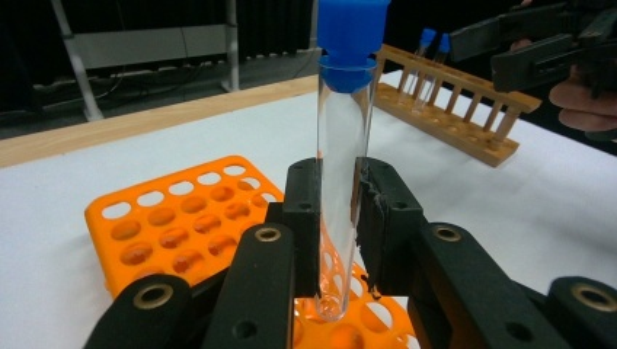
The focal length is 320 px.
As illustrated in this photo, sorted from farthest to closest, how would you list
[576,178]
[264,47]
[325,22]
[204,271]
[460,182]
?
[264,47], [576,178], [460,182], [204,271], [325,22]

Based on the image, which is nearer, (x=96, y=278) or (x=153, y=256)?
(x=153, y=256)

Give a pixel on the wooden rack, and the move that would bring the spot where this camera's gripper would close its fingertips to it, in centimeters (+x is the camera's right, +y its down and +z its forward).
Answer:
[450, 109], offset (20.5, -10.7, 36.4)

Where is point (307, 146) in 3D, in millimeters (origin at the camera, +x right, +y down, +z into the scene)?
(-1, -36, 394)

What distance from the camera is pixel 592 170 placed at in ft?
1.38

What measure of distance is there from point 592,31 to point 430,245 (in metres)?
0.21

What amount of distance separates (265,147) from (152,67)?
1985mm

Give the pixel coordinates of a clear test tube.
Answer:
[341,181]

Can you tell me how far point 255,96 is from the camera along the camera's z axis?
537 mm

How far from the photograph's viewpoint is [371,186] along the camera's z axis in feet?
0.29

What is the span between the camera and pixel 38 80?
1683mm

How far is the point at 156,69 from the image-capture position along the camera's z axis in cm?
202.3

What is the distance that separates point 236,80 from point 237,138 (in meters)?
1.61

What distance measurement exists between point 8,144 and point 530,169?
638 millimetres

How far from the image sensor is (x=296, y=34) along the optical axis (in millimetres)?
2565

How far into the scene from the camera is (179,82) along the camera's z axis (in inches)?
78.07

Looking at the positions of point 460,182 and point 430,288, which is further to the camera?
point 460,182

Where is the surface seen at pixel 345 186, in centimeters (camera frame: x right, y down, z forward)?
(1.0, 0.3, 8.3)

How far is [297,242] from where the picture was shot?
3.07 inches
